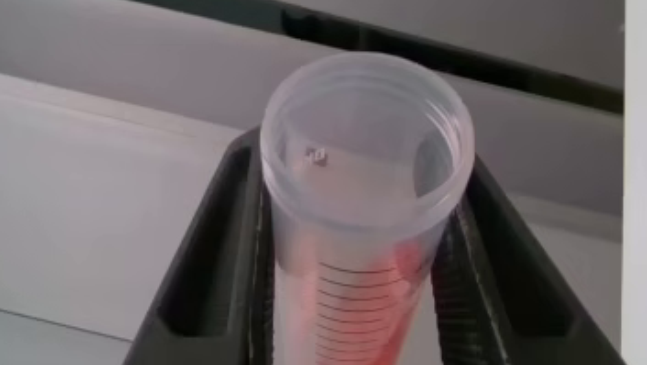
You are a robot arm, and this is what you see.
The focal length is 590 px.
Which is closer to where the photo was taken from, point (354,24) or point (90,79)? Format: JSON Answer: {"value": "point (90,79)"}
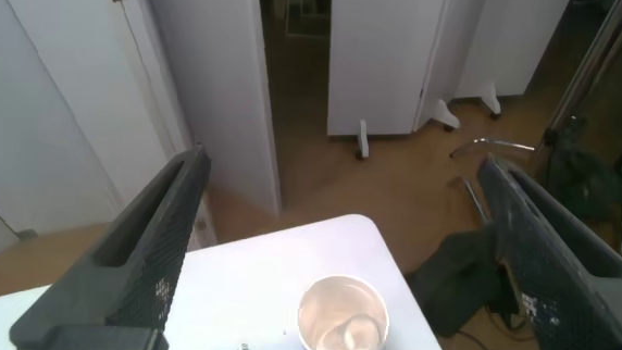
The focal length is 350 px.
Which is closer to where the photo was taken from, point (448,222) or point (410,110)? Format: JSON Answer: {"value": "point (448,222)"}
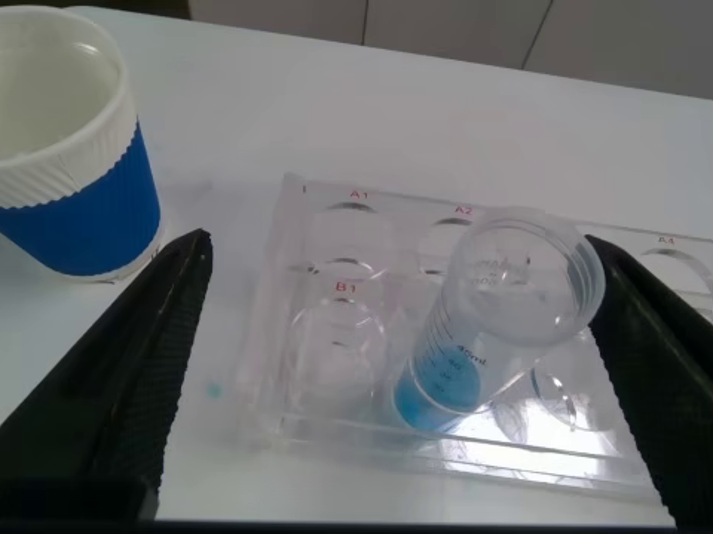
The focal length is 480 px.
Which is closer to where the photo was taken from, point (700,422) or point (354,327)? Format: JSON Answer: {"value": "point (700,422)"}
